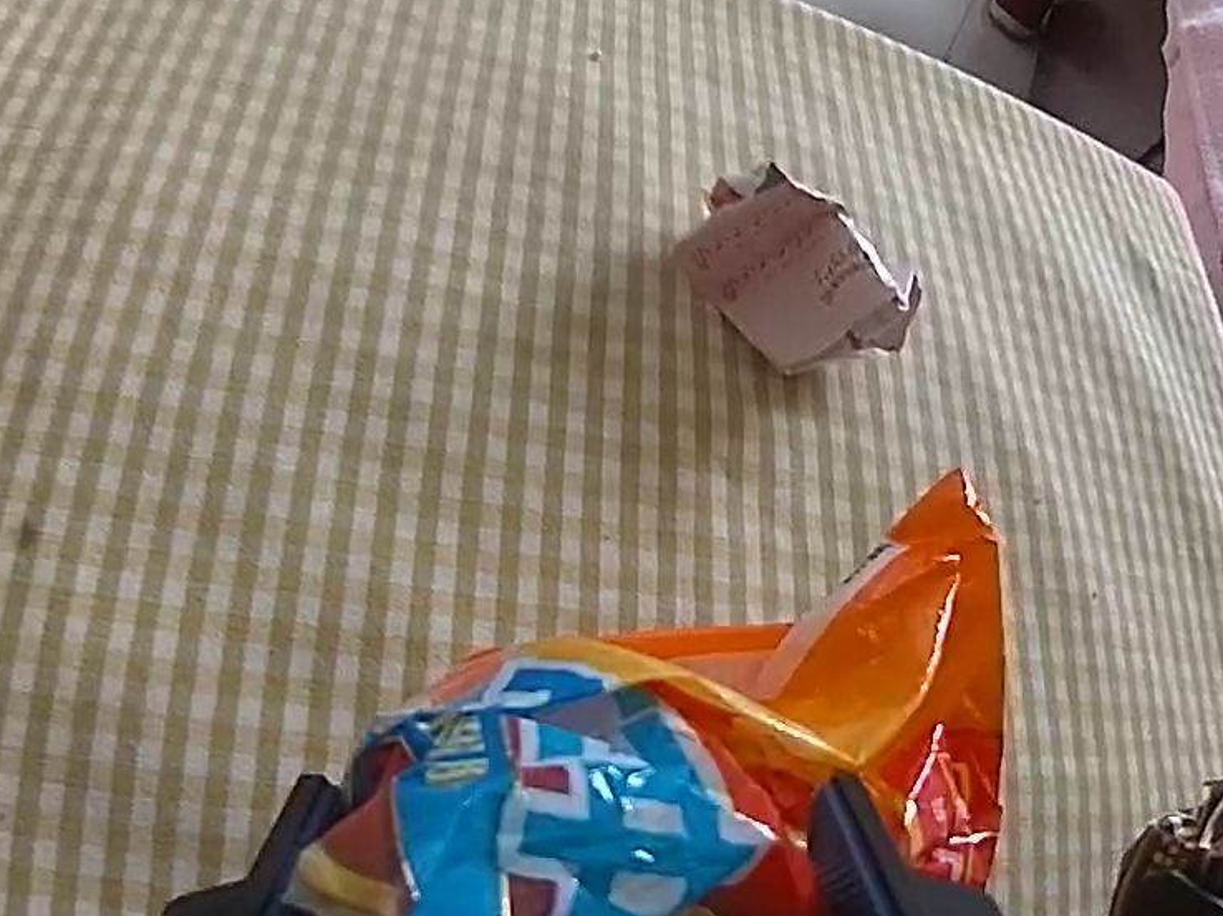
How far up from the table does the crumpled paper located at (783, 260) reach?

It stands 0.038 meters high.

